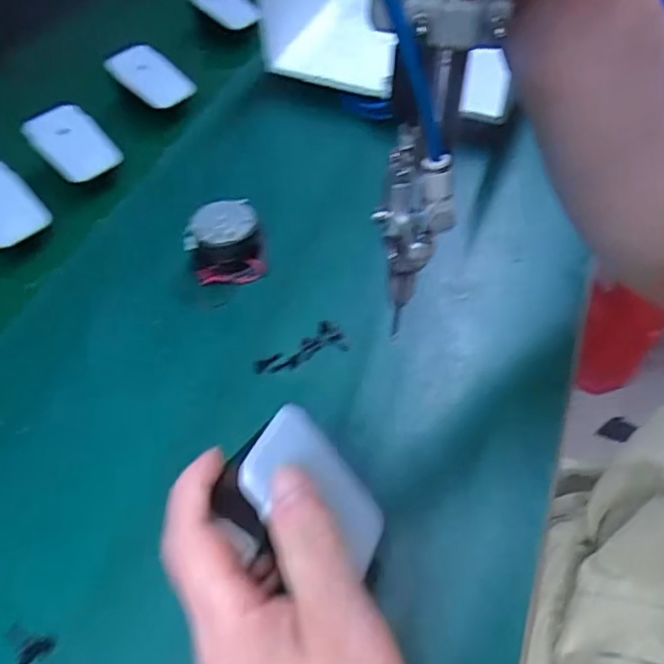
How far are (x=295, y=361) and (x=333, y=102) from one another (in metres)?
0.276

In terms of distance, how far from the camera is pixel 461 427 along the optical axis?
1.146ft

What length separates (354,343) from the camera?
0.380m

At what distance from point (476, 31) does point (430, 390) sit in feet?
0.730

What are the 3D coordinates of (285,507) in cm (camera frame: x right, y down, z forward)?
(-1.6, 6.1, 20.5)

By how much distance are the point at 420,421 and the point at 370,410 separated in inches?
1.18

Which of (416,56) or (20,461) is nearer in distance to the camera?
(416,56)

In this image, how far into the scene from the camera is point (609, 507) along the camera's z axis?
0.904 feet

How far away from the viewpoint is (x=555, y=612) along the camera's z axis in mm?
292

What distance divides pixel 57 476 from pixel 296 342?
158 mm

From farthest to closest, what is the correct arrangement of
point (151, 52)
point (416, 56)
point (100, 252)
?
point (151, 52) → point (100, 252) → point (416, 56)

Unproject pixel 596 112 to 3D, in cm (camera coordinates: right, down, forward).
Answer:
(11.0, -9.1, 24.6)

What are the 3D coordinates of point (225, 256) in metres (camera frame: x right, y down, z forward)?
(-0.072, -0.051, 0.399)

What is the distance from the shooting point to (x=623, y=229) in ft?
0.977

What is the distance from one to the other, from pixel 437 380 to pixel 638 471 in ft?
0.429

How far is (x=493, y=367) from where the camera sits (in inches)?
14.71

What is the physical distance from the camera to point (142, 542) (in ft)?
0.998

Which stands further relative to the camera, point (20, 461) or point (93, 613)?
point (20, 461)

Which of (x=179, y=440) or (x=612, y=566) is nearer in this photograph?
(x=612, y=566)

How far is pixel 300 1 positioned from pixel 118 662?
65.8 centimetres

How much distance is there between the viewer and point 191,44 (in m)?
0.651

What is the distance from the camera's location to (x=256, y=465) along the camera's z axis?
210 millimetres

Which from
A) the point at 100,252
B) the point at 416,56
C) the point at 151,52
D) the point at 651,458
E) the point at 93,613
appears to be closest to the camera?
the point at 416,56
